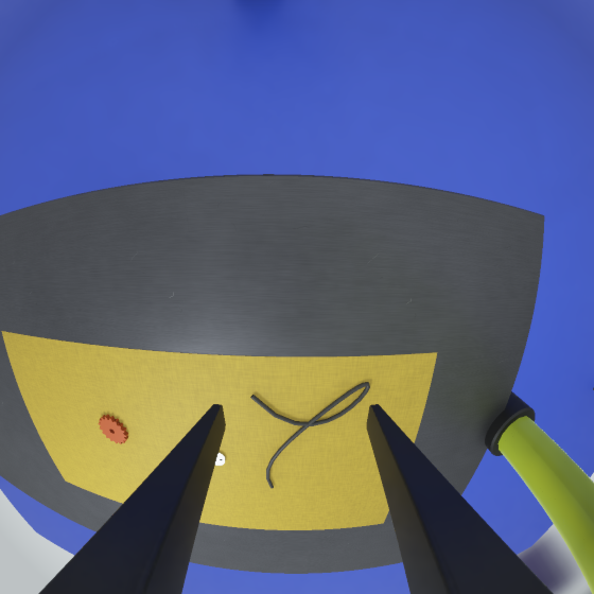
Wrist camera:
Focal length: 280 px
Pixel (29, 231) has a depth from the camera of 22.7 cm.
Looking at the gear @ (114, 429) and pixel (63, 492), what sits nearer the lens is the gear @ (114, 429).
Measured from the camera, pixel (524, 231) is 23.6 cm away.
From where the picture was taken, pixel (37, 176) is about 87.0 cm away.
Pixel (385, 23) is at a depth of 75.0 cm.
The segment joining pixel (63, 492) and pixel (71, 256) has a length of 57.1 cm.
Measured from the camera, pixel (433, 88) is 83.0 cm away.
